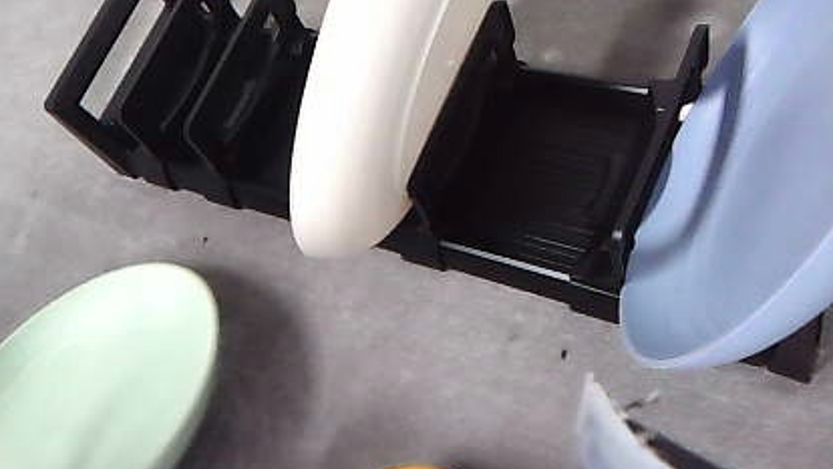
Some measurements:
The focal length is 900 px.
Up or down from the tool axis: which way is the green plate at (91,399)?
down
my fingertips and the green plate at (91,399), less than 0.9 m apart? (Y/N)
Y
